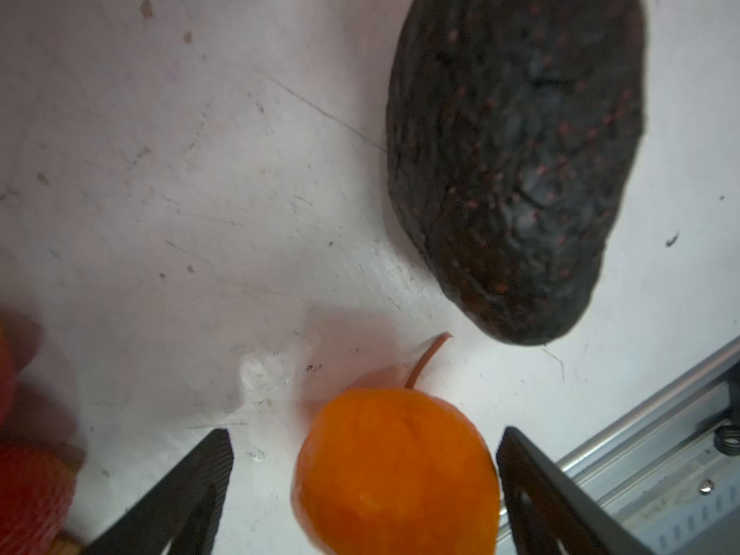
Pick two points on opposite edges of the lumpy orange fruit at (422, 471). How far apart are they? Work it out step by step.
Physical size ≈ 5.5 cm
Edge pixels: (295, 471), (495, 471)
Apparent size = 495 - 295 = 200 px
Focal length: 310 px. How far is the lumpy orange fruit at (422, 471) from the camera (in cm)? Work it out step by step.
Depth = focal length × physical size / apparent size = 310 × 5.5 / 200 = 8.5 cm
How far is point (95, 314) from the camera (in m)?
0.088
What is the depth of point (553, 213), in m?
0.061
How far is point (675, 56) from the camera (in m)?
0.104
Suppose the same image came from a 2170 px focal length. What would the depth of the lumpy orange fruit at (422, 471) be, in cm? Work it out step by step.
Depth = focal length × physical size / apparent size = 2170 × 5.5 / 200 = 59.7 cm
